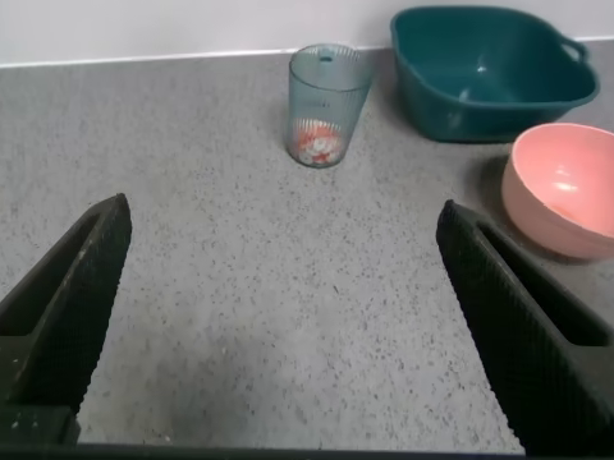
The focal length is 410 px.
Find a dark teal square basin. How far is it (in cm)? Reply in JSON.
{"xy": [491, 70], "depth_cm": 56.7}
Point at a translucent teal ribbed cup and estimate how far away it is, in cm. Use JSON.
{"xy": [328, 105], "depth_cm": 39.7}
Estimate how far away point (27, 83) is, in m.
0.567
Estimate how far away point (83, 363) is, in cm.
8.9
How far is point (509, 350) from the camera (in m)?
0.088
